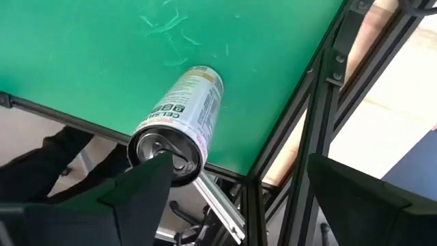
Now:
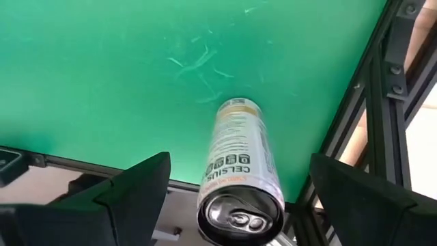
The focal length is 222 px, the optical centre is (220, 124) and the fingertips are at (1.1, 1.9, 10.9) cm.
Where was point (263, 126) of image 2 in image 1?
[216, 92]
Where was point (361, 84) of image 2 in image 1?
[313, 69]
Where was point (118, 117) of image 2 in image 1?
[86, 68]
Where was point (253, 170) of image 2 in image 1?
[182, 117]
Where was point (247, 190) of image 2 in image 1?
[174, 133]
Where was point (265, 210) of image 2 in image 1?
[187, 154]
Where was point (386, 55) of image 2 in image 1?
[335, 44]
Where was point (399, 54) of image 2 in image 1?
[346, 45]
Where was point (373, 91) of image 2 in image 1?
[319, 76]
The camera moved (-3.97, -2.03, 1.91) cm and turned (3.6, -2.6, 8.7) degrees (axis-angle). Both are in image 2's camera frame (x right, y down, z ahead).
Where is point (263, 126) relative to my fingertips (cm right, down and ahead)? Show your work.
Same point in image 1: (216, 92)
Lens distortion: small
Without the rotation = (216, 92) rotated by (-3.6, 2.6, -8.7) degrees = (222, 106)
Disparity in x = 222 - 263 = -41 px
Pixels from centre = 222 - 220 = 2 px
Depth = (focal length × move right - pixels from centre × move ahead) / disparity = (222 × (-3.97) - 2 × 1.91) / (-41) = (-881.34 - 3.82) / (-41) = -885.16 / (-41) = 21.6 cm
Right of the camera = (x - centre x) × depth / focal length = (263 - 220) × 21.6 / 222 = 4.2 cm
Down from the camera = (y - centre y) × depth / focal length = (126 - 124) × 21.6 / 222 = 0.2 cm
From the fingertips = (right, down, depth) - fingertips = (4.2, 0.2, 21.6) - (1.1, 1.9, 10.9) = (3.1, -1.7, 10.7) cm
Would closing now pinch that exact spot? no
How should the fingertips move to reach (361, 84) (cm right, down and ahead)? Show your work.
Same point in image 1: (313, 69)
Lens distortion: small
Without the rotation = (313, 69) rotated by (-3.6, 2.6, -8.7) degrees = (315, 68)
Disparity in x = 315 - 361 = -46 px
Pixels from centre = 315 - 220 = 95 px
Depth = (focal length × move right - pixels from centre × move ahead) / disparity = (222 × (-3.97) - 95 × 1.91) / (-46) = (-881.34 - 181.45) / (-46) = -1062.79 / (-46) = 23.1 cm
Right of the camera ≈ 14.9 cm
Down from the camera ≈ -4.2 cm
From the fingertips = (right, down, depth) - fingertips = (14.9, -4.2, 23.1) - (1.1, 1.9, 10.9) = (13.8, -6.1, 12.2) cm
Would closing now pinch that exact spot? no
